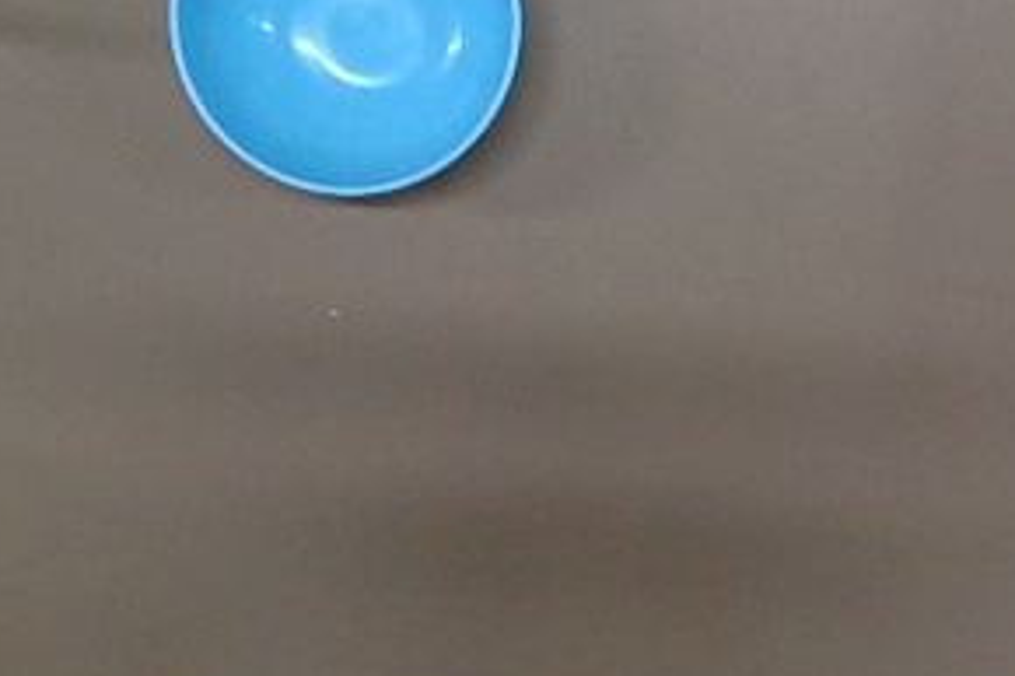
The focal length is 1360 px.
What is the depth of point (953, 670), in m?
0.608
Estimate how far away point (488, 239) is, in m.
0.579
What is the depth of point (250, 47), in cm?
54.4
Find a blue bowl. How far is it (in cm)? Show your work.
Pixel: (341, 5)
Opposite edges: (169, 19), (519, 19)
Span in the image = 519 - 169 = 350 px
Actual span ≈ 13.4 cm
Depth = focal length × actual span / span in the image = 1360 × 13.4 / 350 = 52.1 cm
